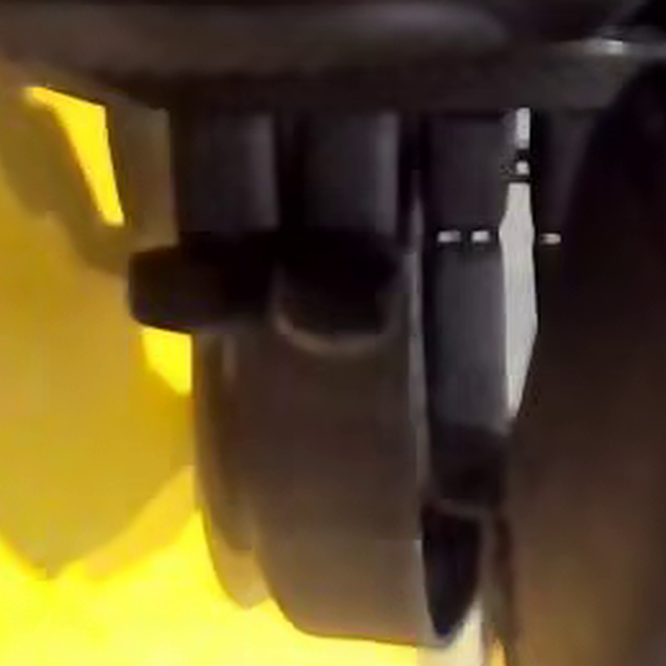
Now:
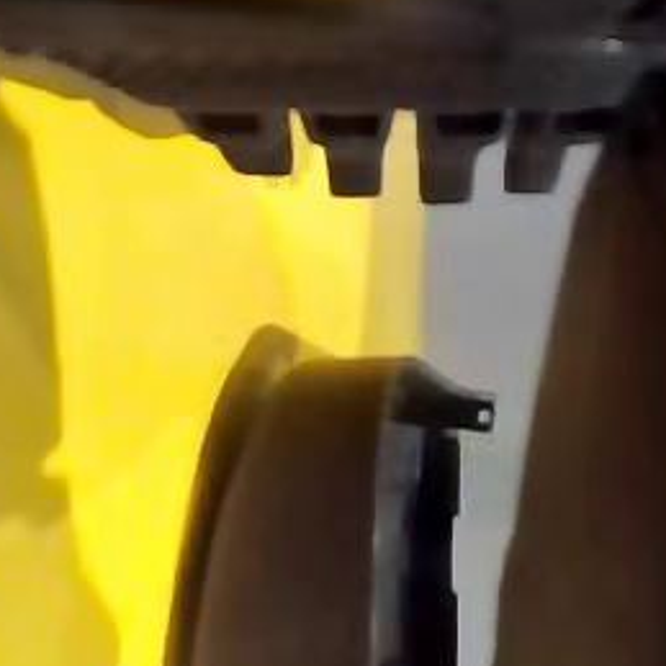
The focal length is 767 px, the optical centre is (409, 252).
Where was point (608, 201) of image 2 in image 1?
on the gripper
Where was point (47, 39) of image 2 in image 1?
on the gripper
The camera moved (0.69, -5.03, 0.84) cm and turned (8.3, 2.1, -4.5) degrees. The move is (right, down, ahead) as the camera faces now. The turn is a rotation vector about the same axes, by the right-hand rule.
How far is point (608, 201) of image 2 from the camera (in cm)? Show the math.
Same point in image 1: it moves with the camera, so can't triangulate
Depth by eye ≈ 6.0 cm
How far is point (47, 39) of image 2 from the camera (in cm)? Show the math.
Same point in image 1: it moves with the camera, so can't triangulate
Depth by eye ≈ 5.9 cm
